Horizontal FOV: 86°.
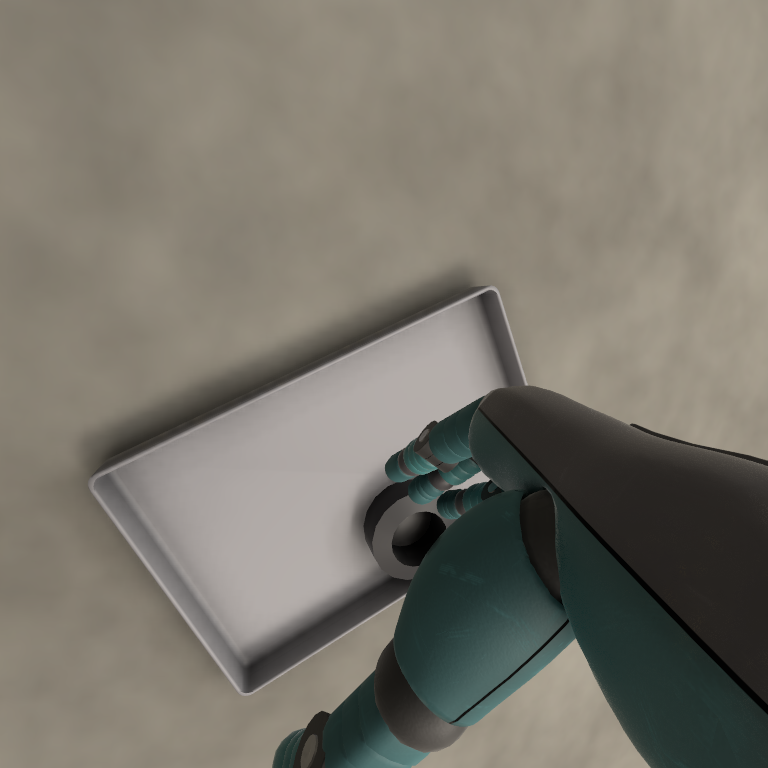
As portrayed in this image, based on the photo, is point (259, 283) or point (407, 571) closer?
point (259, 283)

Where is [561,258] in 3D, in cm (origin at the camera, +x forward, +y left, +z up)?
(42.1, -18.3, 12.9)

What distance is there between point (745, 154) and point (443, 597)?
0.646 meters

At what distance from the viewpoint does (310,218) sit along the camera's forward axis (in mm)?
338

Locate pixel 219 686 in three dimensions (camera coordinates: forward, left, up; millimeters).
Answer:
(388, 156, -287)

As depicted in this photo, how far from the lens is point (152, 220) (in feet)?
0.996

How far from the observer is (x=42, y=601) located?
0.327 meters

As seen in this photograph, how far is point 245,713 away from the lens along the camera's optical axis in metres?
0.402

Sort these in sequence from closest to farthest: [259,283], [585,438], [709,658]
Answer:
[709,658], [585,438], [259,283]

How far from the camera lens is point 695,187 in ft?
1.509

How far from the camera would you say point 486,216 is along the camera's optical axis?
0.387m

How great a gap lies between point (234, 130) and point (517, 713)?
71.0 centimetres

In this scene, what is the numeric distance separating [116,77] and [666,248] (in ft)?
1.767

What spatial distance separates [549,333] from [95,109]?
42.6 centimetres

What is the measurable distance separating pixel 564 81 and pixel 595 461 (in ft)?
1.493

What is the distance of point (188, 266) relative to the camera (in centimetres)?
31.6

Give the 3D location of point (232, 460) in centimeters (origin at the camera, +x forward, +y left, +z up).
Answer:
(35.0, 13.0, -6.5)

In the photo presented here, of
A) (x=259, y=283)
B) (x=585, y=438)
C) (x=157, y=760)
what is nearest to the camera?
(x=585, y=438)

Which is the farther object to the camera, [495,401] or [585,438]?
[495,401]

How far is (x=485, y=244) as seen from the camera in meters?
0.392

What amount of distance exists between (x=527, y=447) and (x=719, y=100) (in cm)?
58.8

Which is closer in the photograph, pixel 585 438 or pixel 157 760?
pixel 585 438

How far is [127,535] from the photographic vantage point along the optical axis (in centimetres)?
30.5
